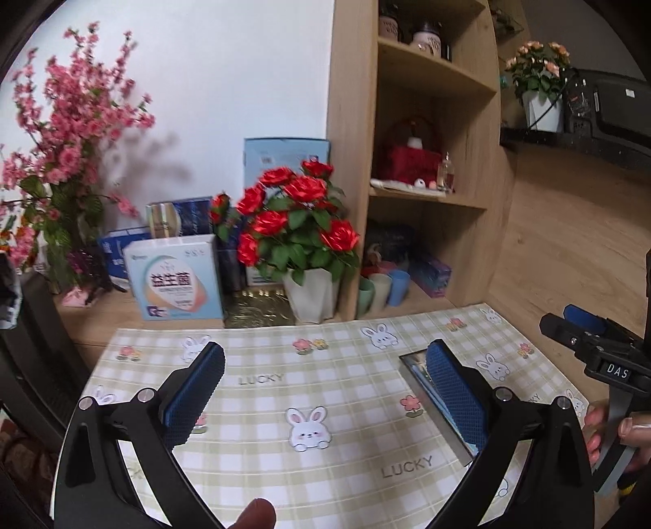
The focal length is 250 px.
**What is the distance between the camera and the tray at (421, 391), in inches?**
It's roughly 16.2 inches from the lens.

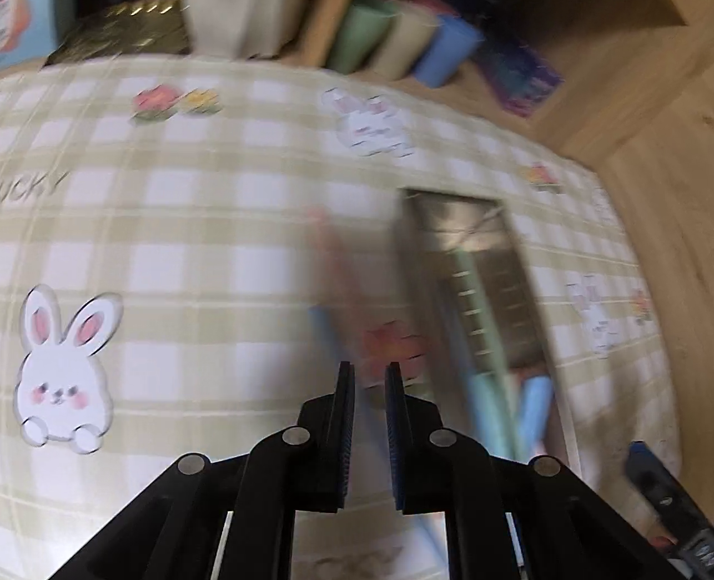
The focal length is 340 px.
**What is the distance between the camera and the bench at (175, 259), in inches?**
It's roughly 7.3 inches from the lens.

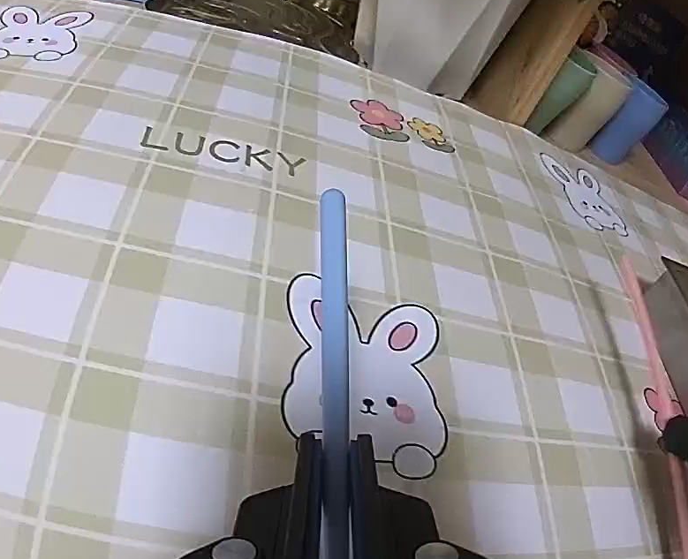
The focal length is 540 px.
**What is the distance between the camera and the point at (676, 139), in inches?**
It's roughly 26.5 inches from the lens.

